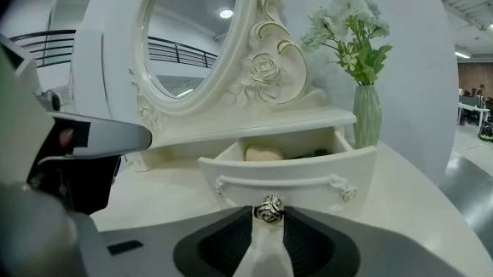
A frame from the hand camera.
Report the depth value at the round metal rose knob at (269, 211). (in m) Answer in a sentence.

Measured from the camera, the round metal rose knob at (269, 211) is 0.10 m away.

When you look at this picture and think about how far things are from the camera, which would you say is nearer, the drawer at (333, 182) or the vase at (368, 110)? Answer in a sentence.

Of the drawer at (333, 182) and the vase at (368, 110), the camera is closer to the drawer.

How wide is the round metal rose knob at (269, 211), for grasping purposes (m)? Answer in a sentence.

The physical width of the round metal rose knob at (269, 211) comes out to 0.02 m.

